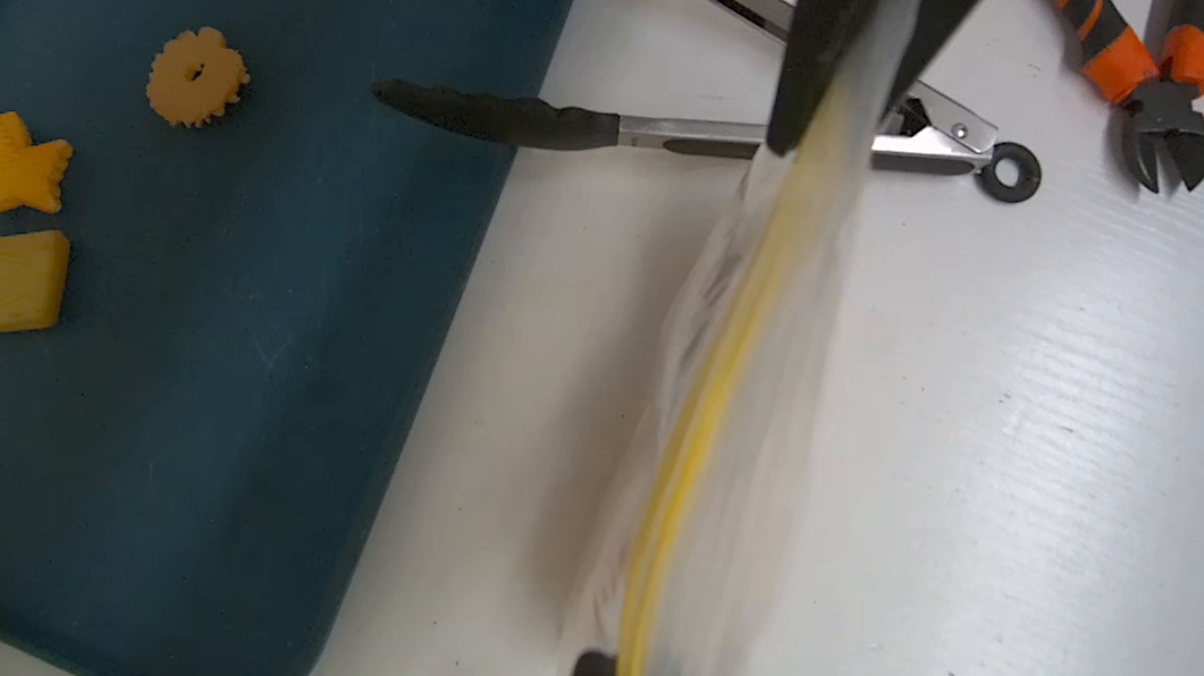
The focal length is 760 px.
| the orange frilled round cookie at pixel (196, 73) - width (centimeters) | 4 |
| camera depth of the orange frilled round cookie at pixel (196, 73) (centimeters) | 32 |
